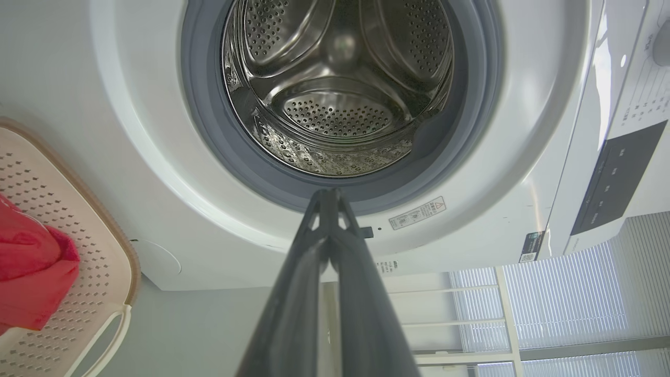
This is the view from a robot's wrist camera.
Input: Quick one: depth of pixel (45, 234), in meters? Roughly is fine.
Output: 0.32 meters, roughly.
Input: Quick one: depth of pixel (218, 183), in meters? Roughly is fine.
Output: 0.38 meters, roughly.
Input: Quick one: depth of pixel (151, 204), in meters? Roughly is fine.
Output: 0.39 meters, roughly.
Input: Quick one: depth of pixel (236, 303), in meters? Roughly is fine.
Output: 0.82 meters, roughly.
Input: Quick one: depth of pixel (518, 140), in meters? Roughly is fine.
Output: 0.29 meters, roughly.
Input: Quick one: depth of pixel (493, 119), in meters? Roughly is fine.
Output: 0.28 meters, roughly.
